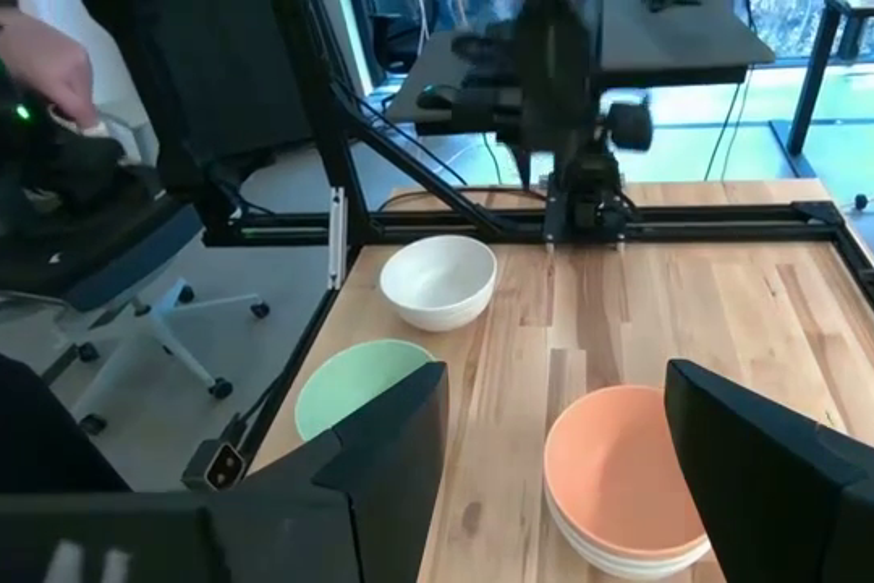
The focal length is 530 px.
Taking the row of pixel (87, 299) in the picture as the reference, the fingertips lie below it.
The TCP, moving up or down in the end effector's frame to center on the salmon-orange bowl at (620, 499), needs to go 10 in down.
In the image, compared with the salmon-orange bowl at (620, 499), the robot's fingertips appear higher.
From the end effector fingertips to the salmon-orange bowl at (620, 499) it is 15 in.
